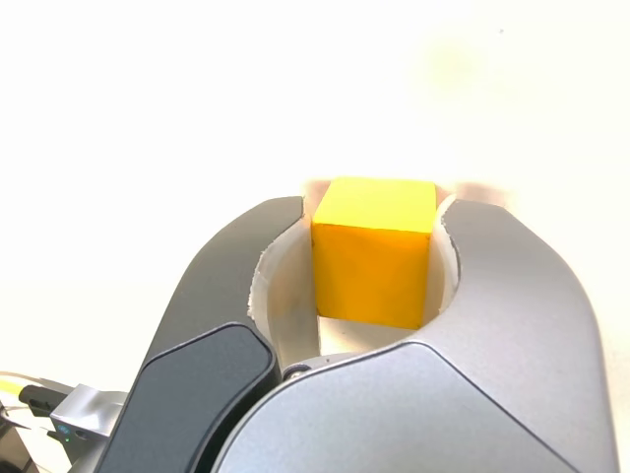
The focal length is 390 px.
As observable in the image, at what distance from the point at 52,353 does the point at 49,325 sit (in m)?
0.033

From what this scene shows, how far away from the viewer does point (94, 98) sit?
0.165 metres

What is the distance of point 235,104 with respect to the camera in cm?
14.9

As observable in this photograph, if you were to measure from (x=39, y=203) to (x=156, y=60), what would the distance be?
0.117 meters

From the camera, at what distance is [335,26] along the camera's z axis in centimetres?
12.6

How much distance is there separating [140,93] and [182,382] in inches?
5.31

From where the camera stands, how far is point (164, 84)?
15.3 cm

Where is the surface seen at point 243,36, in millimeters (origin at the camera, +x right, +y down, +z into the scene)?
(-24, -71, 136)

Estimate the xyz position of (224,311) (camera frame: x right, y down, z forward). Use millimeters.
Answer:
(-17, 15, 77)

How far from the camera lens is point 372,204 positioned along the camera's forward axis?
0.401ft

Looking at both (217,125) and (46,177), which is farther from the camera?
(46,177)

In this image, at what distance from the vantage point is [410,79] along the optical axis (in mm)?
128

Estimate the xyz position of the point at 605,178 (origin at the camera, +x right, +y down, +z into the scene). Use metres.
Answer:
(0.098, -0.019, 0.127)

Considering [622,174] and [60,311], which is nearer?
[622,174]

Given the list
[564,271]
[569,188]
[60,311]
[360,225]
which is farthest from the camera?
[60,311]

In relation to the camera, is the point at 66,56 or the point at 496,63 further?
the point at 66,56

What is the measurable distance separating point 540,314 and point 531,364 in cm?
1.1

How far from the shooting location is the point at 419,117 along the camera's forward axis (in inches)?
5.23

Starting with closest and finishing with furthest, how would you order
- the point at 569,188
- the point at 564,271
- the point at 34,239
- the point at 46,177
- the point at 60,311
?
the point at 564,271 < the point at 569,188 < the point at 46,177 < the point at 34,239 < the point at 60,311

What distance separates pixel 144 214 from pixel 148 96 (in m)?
0.060

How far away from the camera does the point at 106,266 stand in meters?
0.219

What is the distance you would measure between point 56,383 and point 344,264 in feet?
1.024

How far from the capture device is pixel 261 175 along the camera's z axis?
16.2 centimetres
